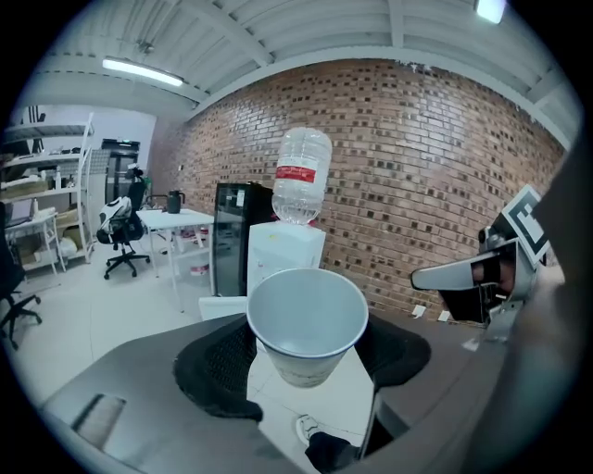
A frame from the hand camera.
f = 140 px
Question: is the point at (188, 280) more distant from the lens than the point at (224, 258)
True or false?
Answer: True.

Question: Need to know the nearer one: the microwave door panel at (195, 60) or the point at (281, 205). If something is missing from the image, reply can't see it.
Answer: can't see it

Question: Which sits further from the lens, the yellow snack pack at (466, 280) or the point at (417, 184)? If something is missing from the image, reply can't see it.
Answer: can't see it

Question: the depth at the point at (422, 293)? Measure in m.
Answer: 0.771 m.

